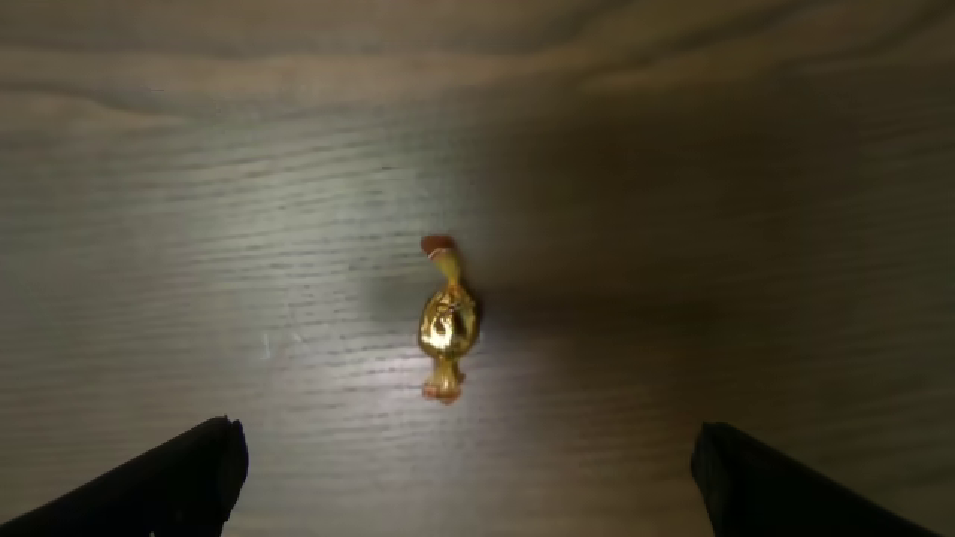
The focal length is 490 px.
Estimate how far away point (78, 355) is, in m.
0.184
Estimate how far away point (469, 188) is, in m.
0.179
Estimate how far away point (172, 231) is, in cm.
17.8
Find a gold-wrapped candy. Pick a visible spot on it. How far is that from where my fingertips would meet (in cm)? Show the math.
Where the fingertips would meet: pixel (476, 423), depth ≈ 9.9 cm
Gold-wrapped candy: pixel (449, 327), depth ≈ 17.1 cm
Forward = object depth − fingertip depth = 17.1 − 9.9 = 7.2 cm
Right of the fingertips ≈ -0.9 cm
Down from the fingertips ≈ -1.2 cm
Distance = √(forward² + right² + down²) = √(7.2² + (-0.9)² + (-1.2)²) = 7.4 cm
